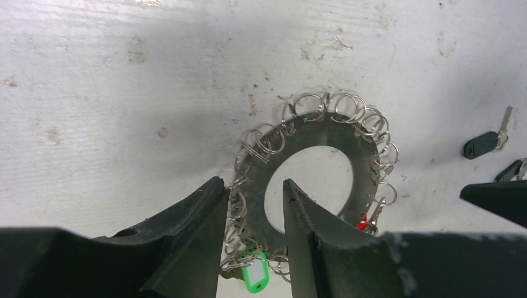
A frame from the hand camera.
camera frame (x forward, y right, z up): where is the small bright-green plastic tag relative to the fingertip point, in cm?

[8.5, -0.1, -8.8]

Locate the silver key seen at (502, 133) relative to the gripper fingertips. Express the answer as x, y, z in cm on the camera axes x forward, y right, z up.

[14.7, 27.3, 3.8]

